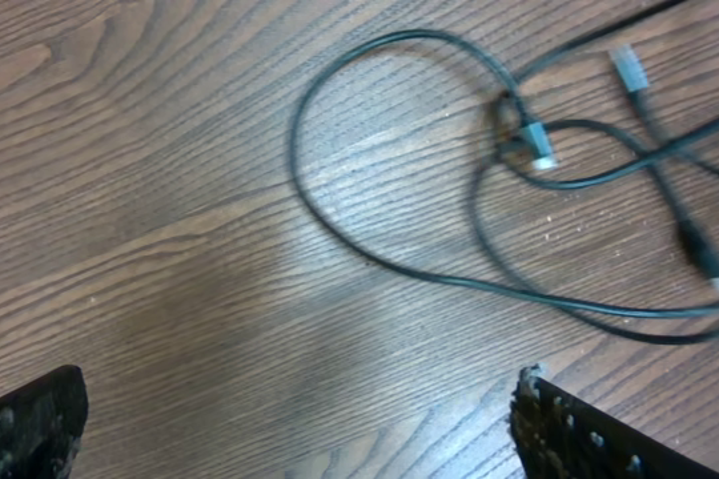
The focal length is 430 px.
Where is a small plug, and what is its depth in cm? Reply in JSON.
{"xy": [535, 137], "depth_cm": 25.0}
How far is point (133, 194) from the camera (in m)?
0.247
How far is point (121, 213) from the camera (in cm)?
24.8
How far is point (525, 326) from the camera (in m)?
0.260
